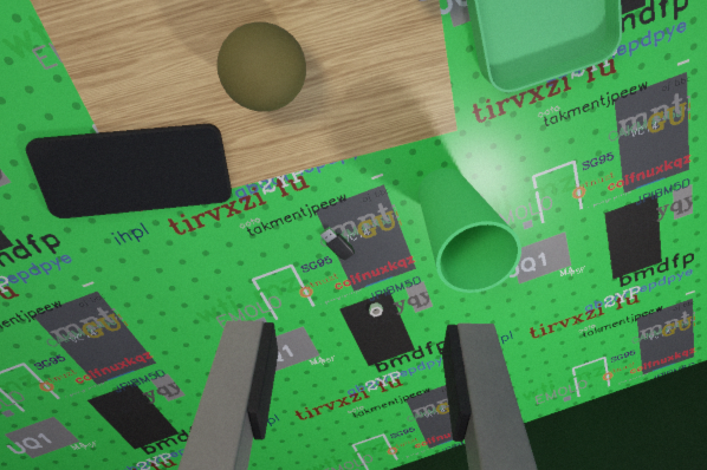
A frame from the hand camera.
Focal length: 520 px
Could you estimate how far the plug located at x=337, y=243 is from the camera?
around 517 millimetres
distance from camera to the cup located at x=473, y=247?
around 469 millimetres
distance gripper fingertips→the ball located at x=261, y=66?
around 285 millimetres
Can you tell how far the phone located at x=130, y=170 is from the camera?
around 450 millimetres
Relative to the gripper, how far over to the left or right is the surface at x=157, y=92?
left: 171 millimetres
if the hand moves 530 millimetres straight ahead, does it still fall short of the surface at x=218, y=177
no
